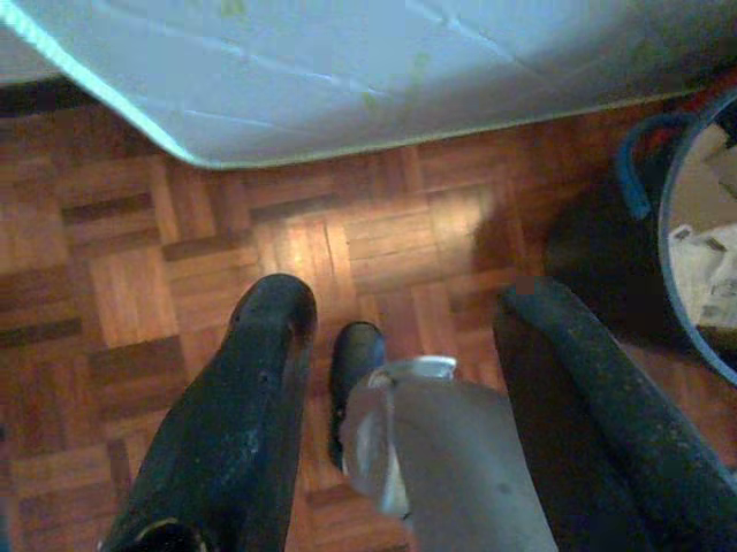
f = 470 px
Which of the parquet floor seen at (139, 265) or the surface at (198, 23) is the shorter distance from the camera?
the surface at (198, 23)
